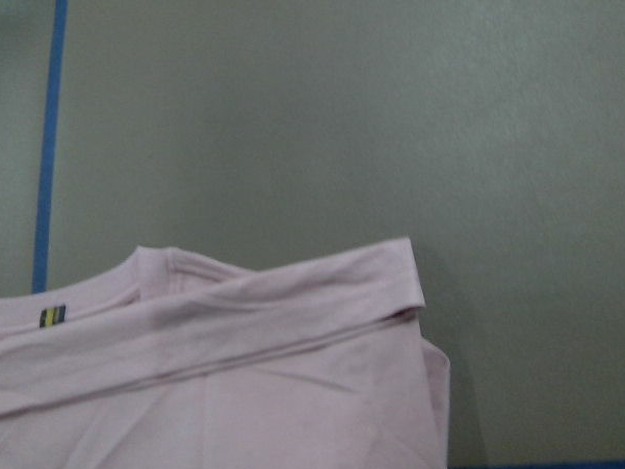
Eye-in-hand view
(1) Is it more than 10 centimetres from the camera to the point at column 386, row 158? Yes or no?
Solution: Yes.
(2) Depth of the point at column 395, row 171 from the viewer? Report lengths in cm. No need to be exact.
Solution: 25 centimetres.
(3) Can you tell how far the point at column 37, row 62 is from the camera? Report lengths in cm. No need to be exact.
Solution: 34 centimetres.
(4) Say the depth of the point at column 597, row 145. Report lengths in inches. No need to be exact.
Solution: 9 inches.
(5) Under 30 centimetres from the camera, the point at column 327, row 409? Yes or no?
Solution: Yes.
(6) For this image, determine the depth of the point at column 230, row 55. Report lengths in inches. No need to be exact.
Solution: 12 inches.
